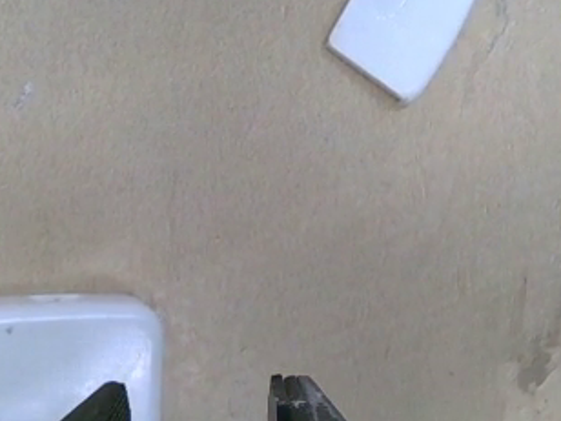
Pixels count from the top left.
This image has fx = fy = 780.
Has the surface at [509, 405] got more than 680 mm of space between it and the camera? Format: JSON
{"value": false}

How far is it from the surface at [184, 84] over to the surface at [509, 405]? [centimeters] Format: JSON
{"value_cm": 16.0}

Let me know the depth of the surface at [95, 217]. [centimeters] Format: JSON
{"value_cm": 20.6}

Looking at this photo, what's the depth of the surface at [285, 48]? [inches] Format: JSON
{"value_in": 8.8}

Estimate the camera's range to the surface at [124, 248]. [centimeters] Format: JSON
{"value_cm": 21.0}

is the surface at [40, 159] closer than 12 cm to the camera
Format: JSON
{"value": false}

